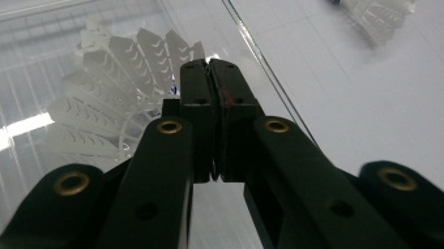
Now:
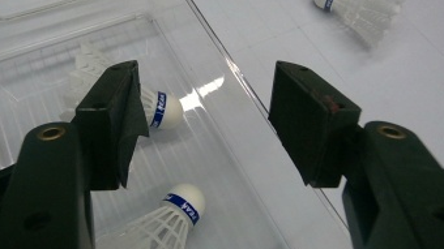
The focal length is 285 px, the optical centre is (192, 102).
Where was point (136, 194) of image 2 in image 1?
hidden
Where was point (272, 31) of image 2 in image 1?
[280, 20]
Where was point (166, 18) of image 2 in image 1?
out of view
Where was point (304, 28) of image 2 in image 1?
[313, 19]
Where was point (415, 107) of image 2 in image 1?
[414, 109]
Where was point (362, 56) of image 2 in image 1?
[367, 54]
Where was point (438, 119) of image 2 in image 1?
[433, 122]
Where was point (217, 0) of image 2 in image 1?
out of view
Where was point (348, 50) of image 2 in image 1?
[353, 46]
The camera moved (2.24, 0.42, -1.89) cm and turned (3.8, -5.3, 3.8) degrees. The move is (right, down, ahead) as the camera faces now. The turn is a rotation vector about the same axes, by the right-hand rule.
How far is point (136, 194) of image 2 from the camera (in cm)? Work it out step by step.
Match in image 1: hidden, so can't triangulate
Depth ≈ 19.5 cm
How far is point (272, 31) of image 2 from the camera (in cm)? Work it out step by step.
Match in image 1: (280, 20)
Lens distortion: small
With the camera's turn undone = (280, 20) rotated by (-3.8, 5.3, -3.8) degrees = (303, 31)
Parallax in x = 303 - 272 = 31 px
Pixels from centre = 303 - 192 = 111 px
Depth = (focal length × move right - pixels from centre × move ahead) / parallax = (285 × 2.24 - 111 × (-1.89)) / 31 = (638.4 - (-209.79)) / 31 = 848.19 / 31 = 27.4 cm
